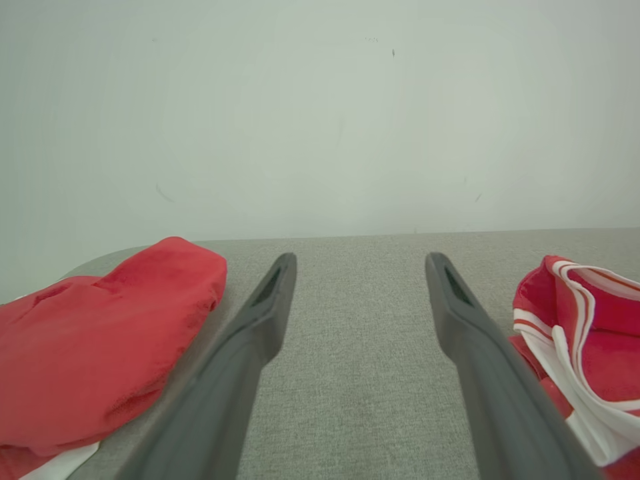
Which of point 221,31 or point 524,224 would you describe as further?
point 524,224

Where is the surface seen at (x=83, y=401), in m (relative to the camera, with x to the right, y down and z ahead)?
(-0.123, 0.084, 0.181)

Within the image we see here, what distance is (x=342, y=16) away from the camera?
1.516 ft

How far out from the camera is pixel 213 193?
22.46 inches

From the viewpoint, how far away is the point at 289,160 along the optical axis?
548 mm

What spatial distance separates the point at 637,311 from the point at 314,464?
232 millimetres

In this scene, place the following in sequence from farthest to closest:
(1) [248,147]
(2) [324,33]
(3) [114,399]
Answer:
(1) [248,147] > (2) [324,33] > (3) [114,399]

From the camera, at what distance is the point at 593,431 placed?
0.152 meters

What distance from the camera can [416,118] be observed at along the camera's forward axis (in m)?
0.517

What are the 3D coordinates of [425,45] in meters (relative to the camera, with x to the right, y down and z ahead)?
(0.160, -0.298, 0.475)

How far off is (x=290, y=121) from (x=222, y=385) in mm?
504

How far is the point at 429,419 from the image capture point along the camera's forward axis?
0.626ft

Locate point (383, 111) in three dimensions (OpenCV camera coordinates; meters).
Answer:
(0.101, -0.207, 0.514)

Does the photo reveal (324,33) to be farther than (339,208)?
No

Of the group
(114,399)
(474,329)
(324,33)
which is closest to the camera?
(474,329)

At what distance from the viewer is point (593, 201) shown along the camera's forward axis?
1.885ft

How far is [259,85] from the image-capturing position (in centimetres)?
50.2

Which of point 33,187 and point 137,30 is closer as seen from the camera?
point 137,30

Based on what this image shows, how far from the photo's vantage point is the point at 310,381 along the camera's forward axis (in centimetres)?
22.2

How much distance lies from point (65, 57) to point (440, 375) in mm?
637

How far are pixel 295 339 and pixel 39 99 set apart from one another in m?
0.559

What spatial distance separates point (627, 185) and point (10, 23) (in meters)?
1.059

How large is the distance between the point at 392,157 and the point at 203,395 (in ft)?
1.735
